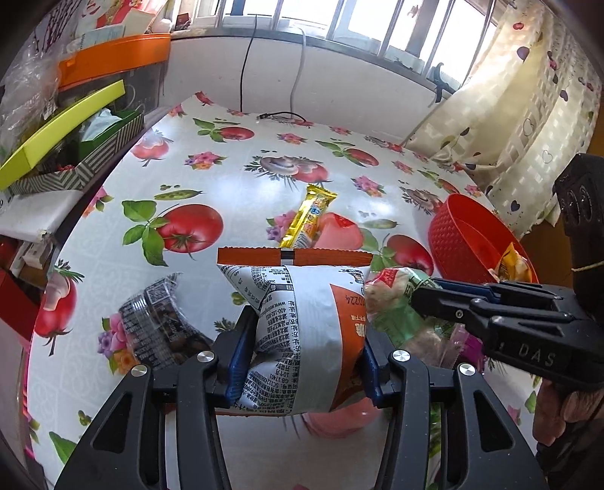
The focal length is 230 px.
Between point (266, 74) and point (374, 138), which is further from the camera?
point (374, 138)

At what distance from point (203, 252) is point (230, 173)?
13.3cm

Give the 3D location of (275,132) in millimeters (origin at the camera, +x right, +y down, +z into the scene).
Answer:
(-49, -236, 406)

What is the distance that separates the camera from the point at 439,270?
24.8 cm

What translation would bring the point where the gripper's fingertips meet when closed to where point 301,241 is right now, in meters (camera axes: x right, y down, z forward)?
(0.001, -0.045, 0.068)

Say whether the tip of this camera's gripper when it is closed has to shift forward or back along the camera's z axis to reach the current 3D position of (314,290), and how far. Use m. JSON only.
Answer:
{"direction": "back", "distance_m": 0.042}

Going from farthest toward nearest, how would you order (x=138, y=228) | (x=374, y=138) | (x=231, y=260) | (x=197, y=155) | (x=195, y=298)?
(x=374, y=138) > (x=197, y=155) > (x=138, y=228) > (x=195, y=298) > (x=231, y=260)

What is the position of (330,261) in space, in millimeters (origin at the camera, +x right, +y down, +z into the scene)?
(17, 4, 127)

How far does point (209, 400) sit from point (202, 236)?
0.549 feet

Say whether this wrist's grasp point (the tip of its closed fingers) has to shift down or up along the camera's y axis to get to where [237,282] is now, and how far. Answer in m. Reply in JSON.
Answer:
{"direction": "up", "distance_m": 0.022}

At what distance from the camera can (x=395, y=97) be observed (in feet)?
1.601

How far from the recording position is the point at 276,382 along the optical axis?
0.070 metres

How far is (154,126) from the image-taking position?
278 mm

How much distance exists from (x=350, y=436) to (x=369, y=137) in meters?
0.600

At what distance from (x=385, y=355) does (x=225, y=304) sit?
0.126 metres

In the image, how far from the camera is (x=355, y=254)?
130 mm

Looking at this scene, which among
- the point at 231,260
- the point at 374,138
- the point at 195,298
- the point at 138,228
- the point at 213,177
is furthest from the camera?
the point at 374,138

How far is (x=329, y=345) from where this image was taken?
0.075 metres

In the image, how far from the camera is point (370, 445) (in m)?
0.117

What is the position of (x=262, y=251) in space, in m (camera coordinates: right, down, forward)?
(-0.020, -0.001, 0.121)

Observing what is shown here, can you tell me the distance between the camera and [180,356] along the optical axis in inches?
4.62

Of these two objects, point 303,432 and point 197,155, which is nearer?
point 303,432

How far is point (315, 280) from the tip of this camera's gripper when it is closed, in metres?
0.044

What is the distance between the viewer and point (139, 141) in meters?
0.250

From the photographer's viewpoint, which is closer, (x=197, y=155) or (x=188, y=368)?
(x=188, y=368)

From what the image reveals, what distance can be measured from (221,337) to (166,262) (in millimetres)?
124

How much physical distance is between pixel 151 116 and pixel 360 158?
1.627ft
